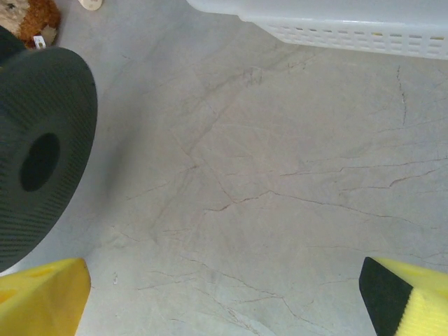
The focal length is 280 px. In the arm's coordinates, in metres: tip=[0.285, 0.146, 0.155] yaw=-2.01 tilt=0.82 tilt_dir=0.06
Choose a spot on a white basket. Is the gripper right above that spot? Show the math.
White basket: pixel (397, 27)
Where the gripper would land: (309, 250)
Gap right in the image ≈ 0.066 m
Gap up in the image ≈ 0.099 m
Image right, in the arm's axes = (cos(yaw), sin(yaw)) = (cos(-2.01), sin(-2.01)) = (-0.425, -0.905)
Image up, in the arm's axes = (-sin(yaw), cos(yaw)) = (0.905, -0.425)
Move = gap right · image right + gap up · image up = 0.066 · (-0.425, -0.905) + 0.099 · (0.905, -0.425) = (0.062, -0.102) m
Goal = tip + move = (0.285, 0.146) + (0.062, -0.102) = (0.347, 0.044) m
Length of the move = √(0.062² + (-0.102)²) = 0.119 m
Lined up (within 0.02 m)? 0.119 ≥ 0.02, so no
